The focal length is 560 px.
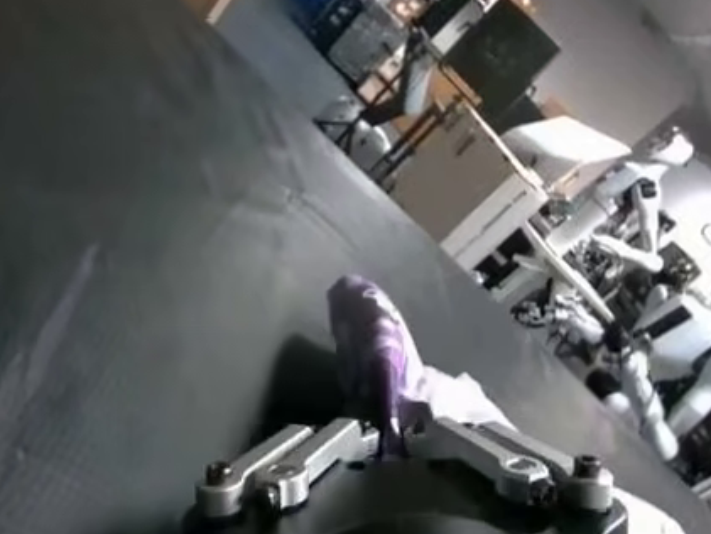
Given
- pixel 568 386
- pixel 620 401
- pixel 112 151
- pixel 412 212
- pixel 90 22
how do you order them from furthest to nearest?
pixel 620 401 → pixel 412 212 → pixel 568 386 → pixel 90 22 → pixel 112 151

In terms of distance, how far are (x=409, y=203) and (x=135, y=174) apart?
1.468 metres

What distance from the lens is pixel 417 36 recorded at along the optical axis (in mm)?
3183

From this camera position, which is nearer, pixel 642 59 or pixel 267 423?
pixel 267 423

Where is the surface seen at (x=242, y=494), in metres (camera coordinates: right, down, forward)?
(-0.033, 0.066, 0.159)

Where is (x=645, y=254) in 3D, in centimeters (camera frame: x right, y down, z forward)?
(143.9, -6.2, 271.7)

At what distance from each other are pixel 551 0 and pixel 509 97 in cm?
690.3

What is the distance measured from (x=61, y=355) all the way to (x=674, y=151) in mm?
3283

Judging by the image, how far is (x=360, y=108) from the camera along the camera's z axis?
3910mm

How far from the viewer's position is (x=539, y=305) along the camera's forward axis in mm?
2330

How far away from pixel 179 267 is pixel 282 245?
0.309ft

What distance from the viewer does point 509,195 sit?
4.247 feet

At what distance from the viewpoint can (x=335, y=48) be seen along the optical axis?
6.237 meters

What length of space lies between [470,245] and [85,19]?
1115 millimetres

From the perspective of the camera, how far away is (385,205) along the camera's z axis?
1.820 ft

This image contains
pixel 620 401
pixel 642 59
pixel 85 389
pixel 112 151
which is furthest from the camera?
pixel 642 59

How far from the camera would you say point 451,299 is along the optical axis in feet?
1.669

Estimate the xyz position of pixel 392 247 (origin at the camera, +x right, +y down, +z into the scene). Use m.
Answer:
(0.032, -0.016, 0.477)

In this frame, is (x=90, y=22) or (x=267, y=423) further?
(x=90, y=22)

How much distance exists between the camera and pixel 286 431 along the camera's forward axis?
0.645ft

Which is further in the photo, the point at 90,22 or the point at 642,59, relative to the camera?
the point at 642,59

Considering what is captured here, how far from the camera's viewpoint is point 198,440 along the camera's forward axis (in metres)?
0.184

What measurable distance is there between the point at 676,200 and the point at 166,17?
802.1 centimetres
